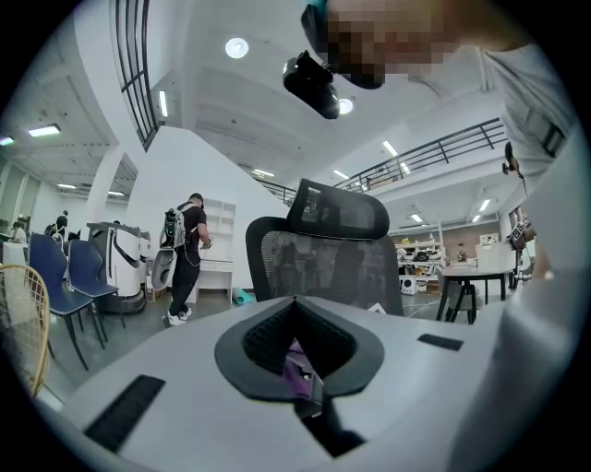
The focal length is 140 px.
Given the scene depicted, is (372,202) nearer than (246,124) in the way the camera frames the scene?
Yes

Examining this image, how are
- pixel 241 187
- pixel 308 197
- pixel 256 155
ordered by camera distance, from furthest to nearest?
1. pixel 256 155
2. pixel 241 187
3. pixel 308 197

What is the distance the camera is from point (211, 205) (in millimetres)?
2443

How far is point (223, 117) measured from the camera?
4.162 meters

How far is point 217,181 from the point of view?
2601 millimetres

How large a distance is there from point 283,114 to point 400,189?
4.681 metres

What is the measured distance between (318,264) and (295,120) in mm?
5992

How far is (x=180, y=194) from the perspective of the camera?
7.099 feet

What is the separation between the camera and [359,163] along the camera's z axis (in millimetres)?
5846

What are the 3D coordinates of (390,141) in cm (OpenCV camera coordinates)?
(360.8, -341.1, 409.3)

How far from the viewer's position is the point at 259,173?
7570mm

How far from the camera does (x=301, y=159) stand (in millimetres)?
6524

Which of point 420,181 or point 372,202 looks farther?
point 420,181

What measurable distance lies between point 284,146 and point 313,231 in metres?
6.677

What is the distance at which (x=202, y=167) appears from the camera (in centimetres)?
245.0

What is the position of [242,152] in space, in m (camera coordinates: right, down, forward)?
(-2.546, -3.882, 6.055)

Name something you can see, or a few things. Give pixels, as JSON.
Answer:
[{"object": "small purple scrap", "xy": [301, 369]}, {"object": "person", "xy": [189, 258]}]

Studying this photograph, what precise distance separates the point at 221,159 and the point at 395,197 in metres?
4.256
